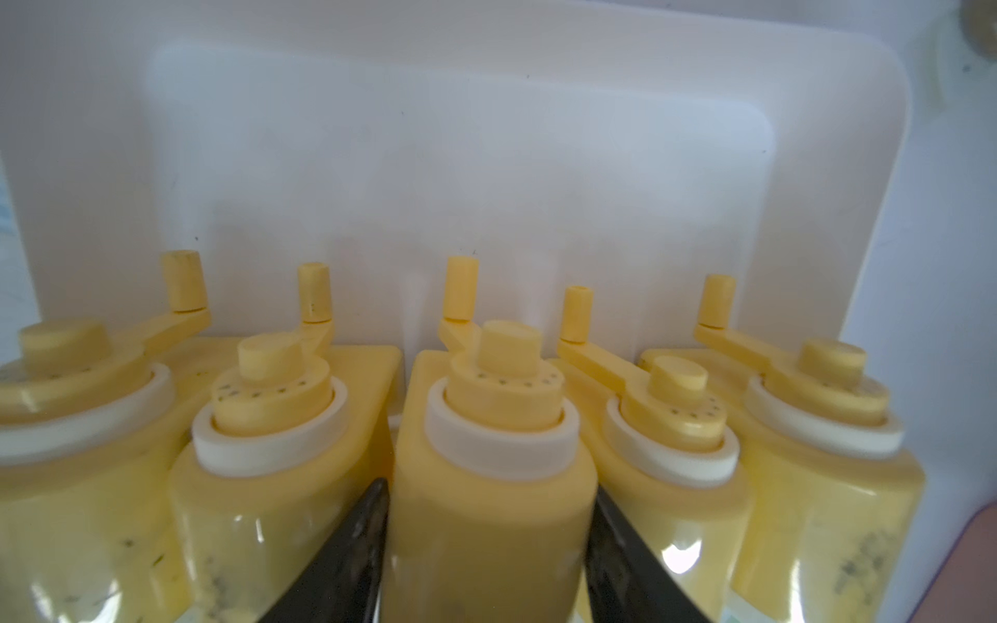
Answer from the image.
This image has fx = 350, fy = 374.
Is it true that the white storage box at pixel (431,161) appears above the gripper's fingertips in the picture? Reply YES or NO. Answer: YES
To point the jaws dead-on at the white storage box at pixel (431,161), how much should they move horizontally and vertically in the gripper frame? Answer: left 23 millimetres / up 72 millimetres
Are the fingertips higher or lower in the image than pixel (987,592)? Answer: higher
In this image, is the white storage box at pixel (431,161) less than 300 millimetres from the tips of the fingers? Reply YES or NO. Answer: YES
